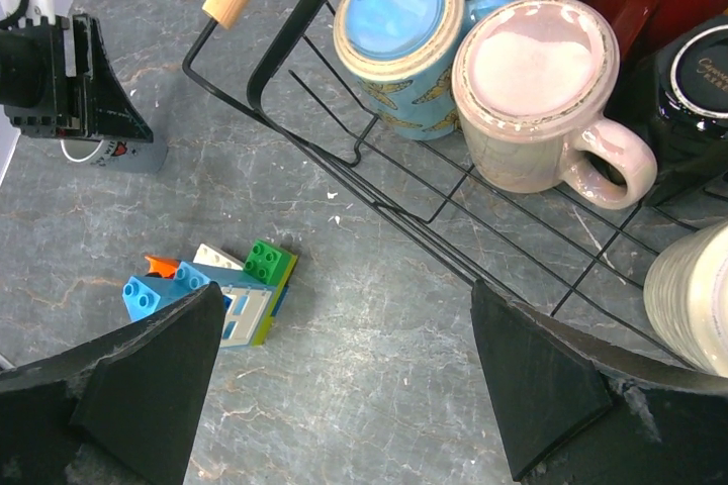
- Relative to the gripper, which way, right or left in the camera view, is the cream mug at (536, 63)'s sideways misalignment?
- right
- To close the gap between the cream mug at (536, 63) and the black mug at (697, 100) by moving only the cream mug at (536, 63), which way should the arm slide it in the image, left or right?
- right
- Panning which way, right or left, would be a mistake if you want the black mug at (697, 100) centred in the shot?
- left
